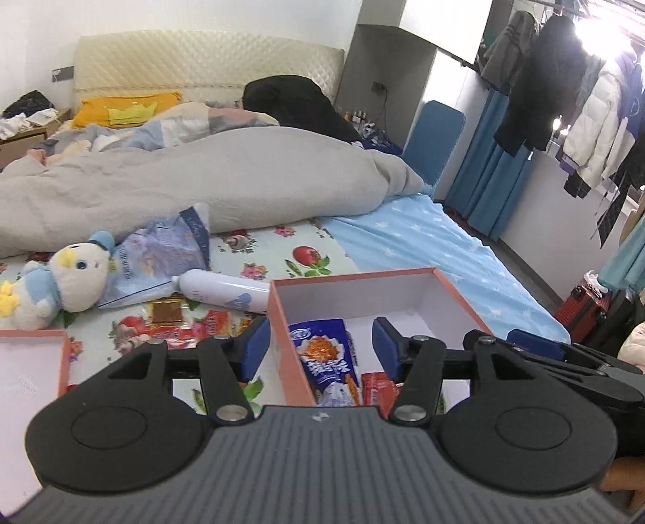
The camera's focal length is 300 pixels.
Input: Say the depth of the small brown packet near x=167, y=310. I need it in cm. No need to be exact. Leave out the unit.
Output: 49
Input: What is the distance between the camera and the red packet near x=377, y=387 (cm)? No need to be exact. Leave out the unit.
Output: 44
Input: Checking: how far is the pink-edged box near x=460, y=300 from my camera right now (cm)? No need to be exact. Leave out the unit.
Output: 52
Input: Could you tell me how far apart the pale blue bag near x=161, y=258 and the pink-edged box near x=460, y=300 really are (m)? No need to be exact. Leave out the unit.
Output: 0.57
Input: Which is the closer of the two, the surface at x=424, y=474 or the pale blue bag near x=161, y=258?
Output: surface at x=424, y=474
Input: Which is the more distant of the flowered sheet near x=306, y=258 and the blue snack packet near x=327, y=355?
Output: flowered sheet
